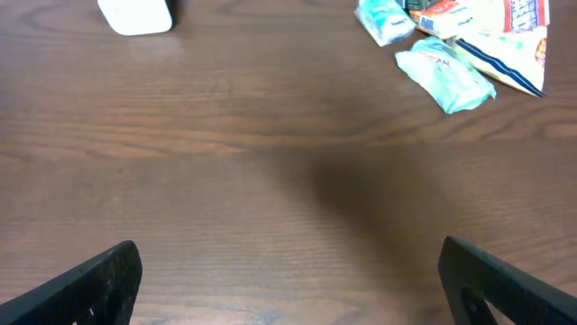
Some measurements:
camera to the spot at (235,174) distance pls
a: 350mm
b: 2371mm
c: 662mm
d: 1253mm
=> a
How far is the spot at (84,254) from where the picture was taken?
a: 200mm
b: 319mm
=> b
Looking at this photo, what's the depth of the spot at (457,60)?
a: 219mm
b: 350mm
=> b
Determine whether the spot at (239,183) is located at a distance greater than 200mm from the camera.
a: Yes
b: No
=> a
